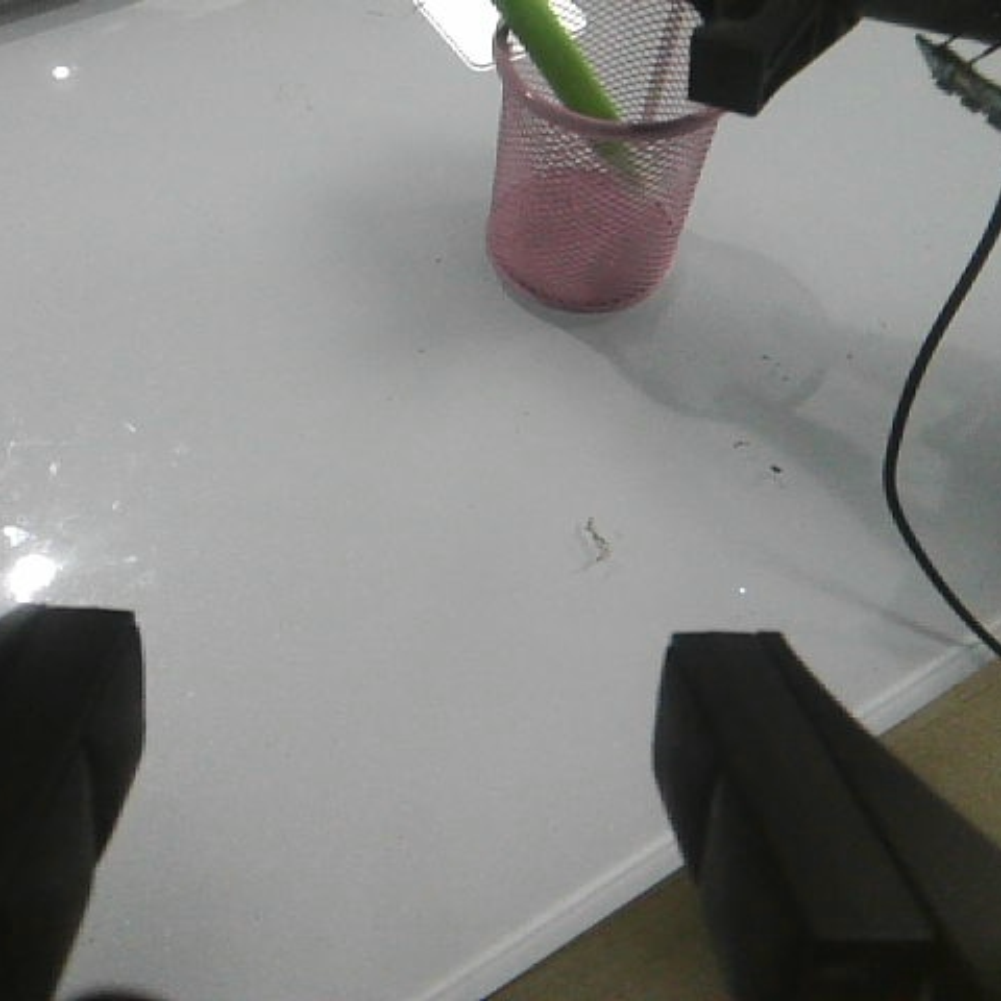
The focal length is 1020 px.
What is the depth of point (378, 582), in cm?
35.9
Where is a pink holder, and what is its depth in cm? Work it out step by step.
Location: (591, 192)
Edge pixels: (497, 151), (703, 158)
Size in pixels = sqrt((703 - 497)**2 + (158 - 151)**2) = 206 px
Physical size ~ 7.5 cm
Distance = focal length * physical size / size in pixels = 1020 * 7.5 / 206 = 37.1 cm
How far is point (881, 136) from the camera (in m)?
0.478
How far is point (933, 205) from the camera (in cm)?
45.5
